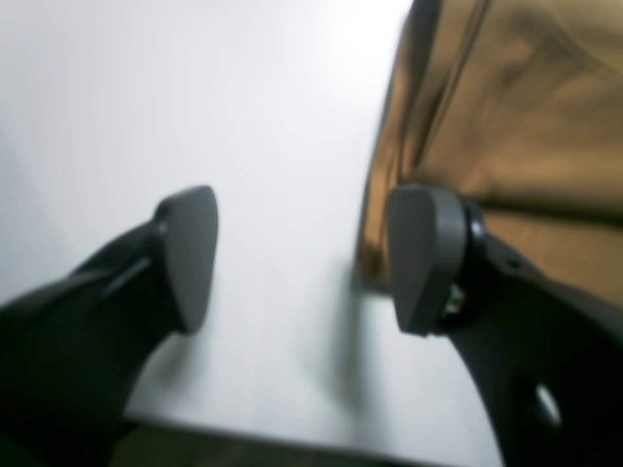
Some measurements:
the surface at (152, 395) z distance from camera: 15.5 centimetres.
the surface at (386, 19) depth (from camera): 14.5 centimetres.
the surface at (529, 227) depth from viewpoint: 14.5 centimetres.
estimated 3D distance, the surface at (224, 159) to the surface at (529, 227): 13.0 centimetres.
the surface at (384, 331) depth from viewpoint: 15.0 centimetres.
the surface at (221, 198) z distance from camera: 15.1 centimetres.
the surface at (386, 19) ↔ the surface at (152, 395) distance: 18.9 centimetres.
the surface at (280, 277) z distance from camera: 15.1 centimetres.
